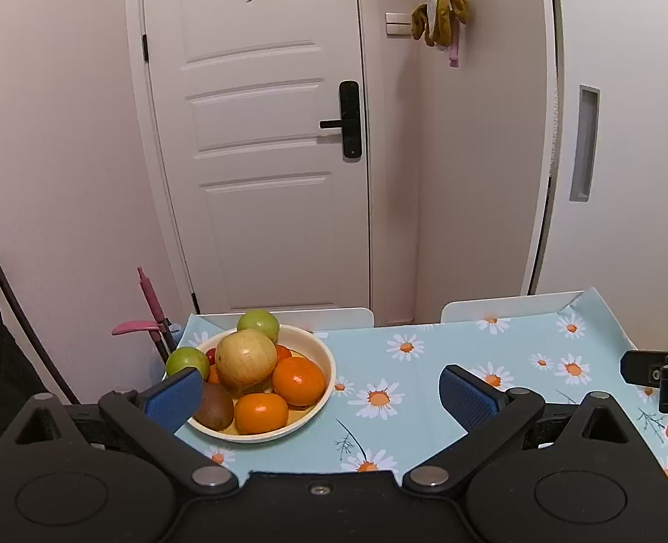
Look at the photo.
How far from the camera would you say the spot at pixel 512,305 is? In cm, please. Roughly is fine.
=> 53 cm
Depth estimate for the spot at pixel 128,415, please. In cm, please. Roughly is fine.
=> 8 cm
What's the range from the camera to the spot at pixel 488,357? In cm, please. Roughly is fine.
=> 48 cm
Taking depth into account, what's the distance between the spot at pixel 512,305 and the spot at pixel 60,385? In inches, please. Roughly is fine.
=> 30 in
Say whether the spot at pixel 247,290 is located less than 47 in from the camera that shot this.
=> no
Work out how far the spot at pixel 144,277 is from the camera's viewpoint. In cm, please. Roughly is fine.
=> 60 cm
